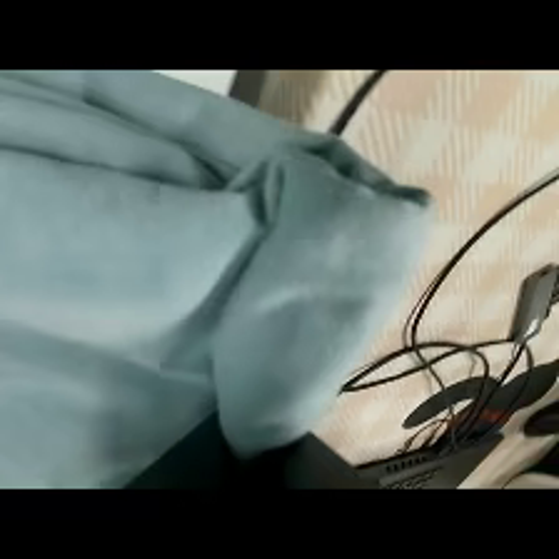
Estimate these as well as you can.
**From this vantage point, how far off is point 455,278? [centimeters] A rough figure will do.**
Around 47 centimeters.

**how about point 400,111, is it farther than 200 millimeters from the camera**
Yes.

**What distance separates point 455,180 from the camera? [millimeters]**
Approximately 395 millimeters.

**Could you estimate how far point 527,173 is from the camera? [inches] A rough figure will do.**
Depth: 17 inches.

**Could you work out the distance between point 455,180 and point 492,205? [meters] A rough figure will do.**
Estimated: 0.06 meters.

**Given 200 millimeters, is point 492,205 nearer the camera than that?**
No.

